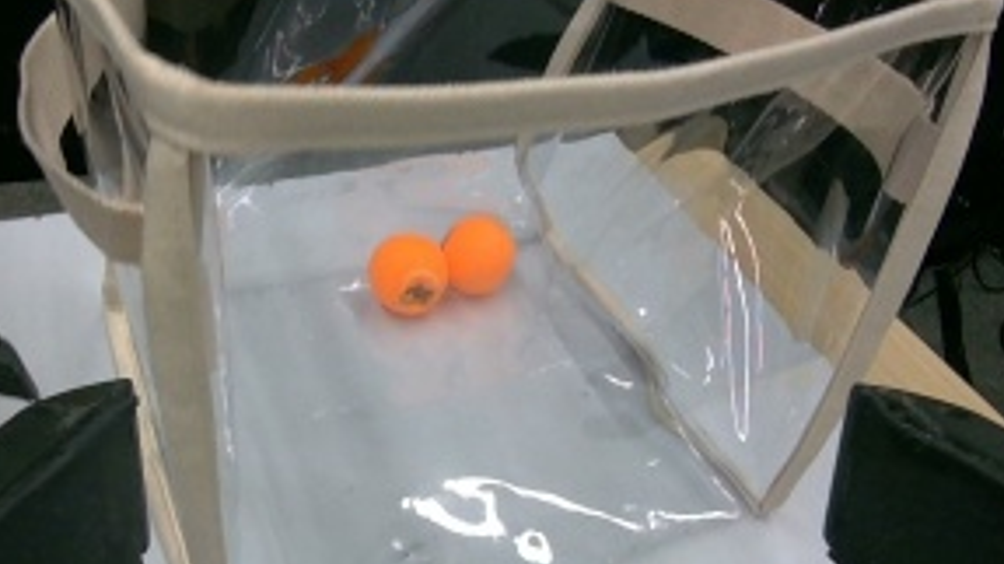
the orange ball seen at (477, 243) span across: 3.4cm
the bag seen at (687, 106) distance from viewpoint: 15.0cm
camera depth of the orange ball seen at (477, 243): 38.1cm
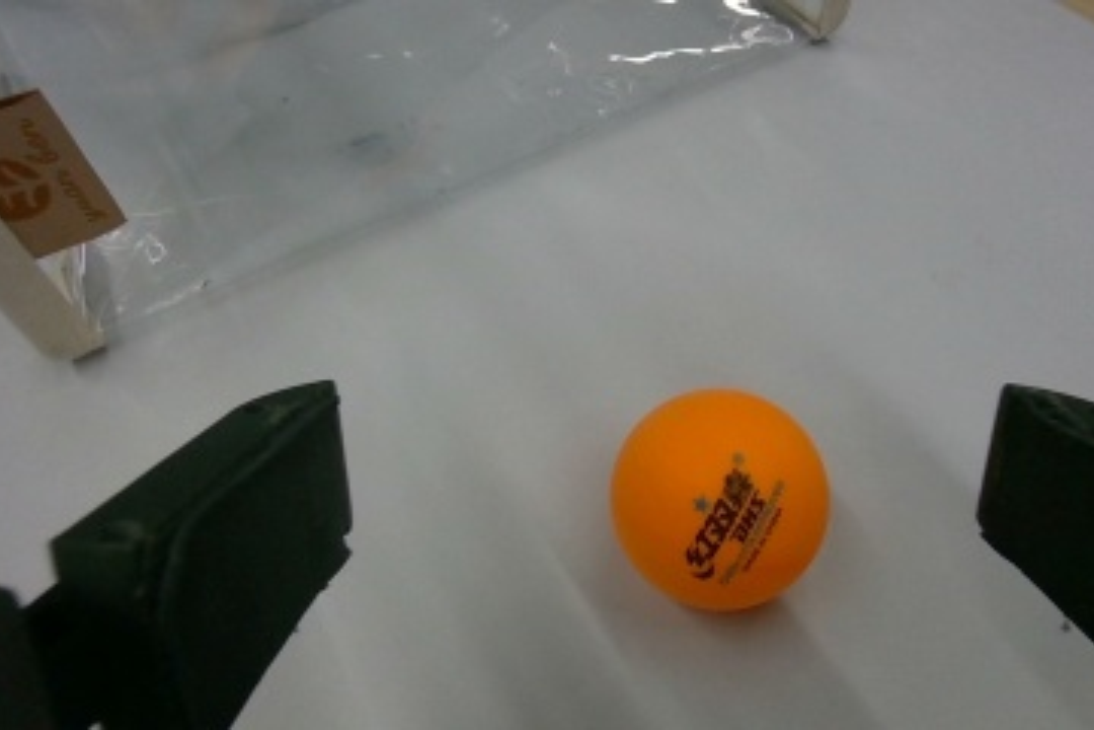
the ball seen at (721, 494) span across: 3.7cm
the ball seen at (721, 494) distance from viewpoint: 10.4cm
